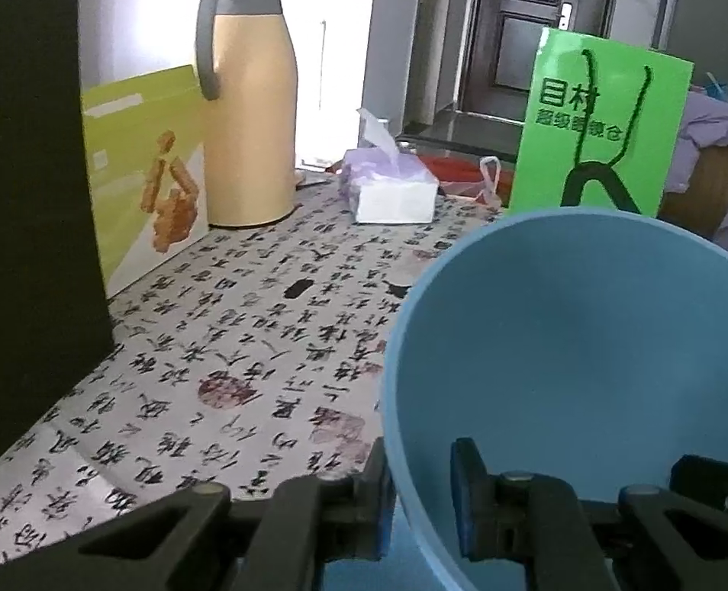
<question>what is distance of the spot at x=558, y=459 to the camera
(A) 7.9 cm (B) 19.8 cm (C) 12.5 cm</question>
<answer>B</answer>
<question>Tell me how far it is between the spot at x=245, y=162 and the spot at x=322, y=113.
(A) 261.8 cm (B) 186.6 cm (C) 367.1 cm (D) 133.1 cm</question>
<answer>A</answer>
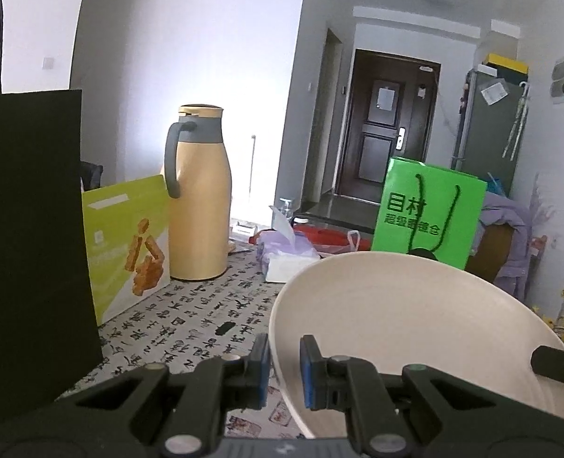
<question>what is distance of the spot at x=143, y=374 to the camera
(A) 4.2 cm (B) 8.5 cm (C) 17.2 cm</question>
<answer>B</answer>
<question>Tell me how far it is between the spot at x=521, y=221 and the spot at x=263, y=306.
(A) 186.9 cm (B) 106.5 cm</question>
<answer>B</answer>
